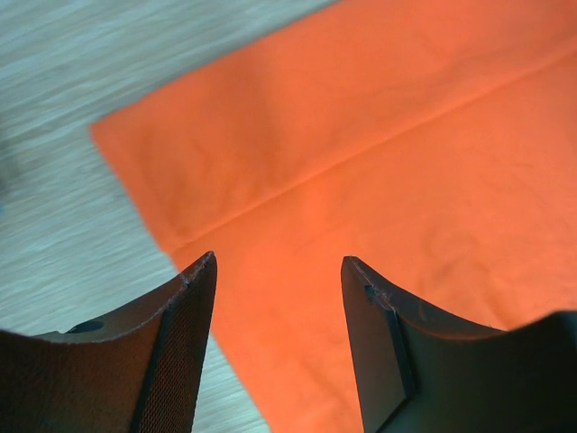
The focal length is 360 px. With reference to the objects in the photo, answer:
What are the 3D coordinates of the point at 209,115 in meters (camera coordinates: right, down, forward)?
(-0.053, -0.069, 0.236)

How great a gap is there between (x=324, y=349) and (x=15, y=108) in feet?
0.92

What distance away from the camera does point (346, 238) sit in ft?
0.87

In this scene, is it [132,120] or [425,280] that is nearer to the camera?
[132,120]

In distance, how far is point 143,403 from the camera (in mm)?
71

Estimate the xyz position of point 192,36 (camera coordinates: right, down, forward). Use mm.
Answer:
(-62, -116, 223)

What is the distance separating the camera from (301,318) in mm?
281

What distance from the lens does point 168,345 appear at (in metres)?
0.09

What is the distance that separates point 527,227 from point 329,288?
0.16 meters

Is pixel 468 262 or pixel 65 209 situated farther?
pixel 468 262

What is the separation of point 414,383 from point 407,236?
208 mm

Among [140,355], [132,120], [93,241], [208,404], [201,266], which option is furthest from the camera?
[208,404]

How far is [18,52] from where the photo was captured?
0.720ft

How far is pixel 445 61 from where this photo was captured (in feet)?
0.78

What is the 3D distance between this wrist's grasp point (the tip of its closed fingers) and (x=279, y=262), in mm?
119

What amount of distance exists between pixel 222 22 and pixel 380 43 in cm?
10.3

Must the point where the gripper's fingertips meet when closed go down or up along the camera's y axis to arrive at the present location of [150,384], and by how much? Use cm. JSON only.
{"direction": "down", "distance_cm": 1.7}

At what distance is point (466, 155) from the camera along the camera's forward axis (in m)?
0.26

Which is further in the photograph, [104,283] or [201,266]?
[104,283]

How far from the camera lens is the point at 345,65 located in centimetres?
23.3

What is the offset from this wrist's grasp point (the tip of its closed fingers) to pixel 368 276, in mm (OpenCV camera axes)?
(29, 1, -32)

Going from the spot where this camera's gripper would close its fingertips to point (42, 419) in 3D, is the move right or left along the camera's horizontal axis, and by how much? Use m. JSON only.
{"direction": "left", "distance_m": 0.029}

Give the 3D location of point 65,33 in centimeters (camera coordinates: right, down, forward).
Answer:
(-14.0, -11.5, 21.8)

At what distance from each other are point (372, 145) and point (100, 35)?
19.0cm

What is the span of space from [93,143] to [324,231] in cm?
17.1

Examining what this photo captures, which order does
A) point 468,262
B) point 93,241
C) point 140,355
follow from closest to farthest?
point 140,355, point 93,241, point 468,262

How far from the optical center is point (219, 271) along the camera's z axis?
26.6 cm
